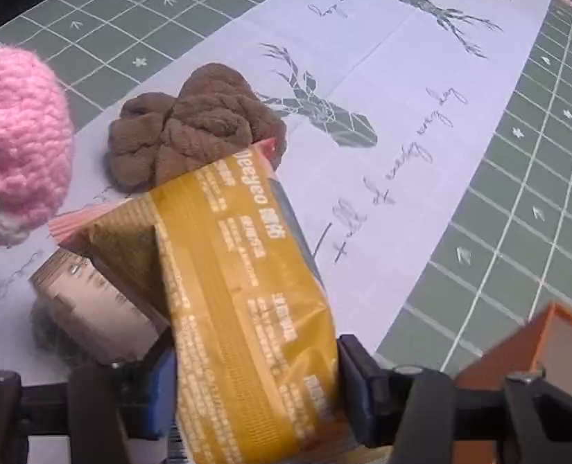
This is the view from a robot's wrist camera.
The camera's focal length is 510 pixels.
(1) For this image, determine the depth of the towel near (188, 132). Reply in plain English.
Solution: Looking through the camera, the towel near (188, 132) is about 35.3cm away.
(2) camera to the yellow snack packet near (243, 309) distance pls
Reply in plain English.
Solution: From where the picture was taken, the yellow snack packet near (243, 309) is about 13.0cm away.
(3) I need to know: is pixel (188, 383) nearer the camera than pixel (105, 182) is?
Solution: yes
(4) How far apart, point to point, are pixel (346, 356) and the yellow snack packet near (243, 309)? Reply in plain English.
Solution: A string stretched from pixel (346, 356) to the yellow snack packet near (243, 309) would measure 2.8cm.
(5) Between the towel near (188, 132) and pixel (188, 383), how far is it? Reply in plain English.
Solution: The actual distance between pixel (188, 383) and the towel near (188, 132) is close to 25.9cm.
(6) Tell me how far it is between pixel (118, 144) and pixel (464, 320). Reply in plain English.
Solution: Measured in 3D, the distance from pixel (118, 144) to pixel (464, 320) is 28.6cm.
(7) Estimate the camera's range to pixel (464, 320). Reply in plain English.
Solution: Pixel (464, 320) is at a depth of 37.3cm.
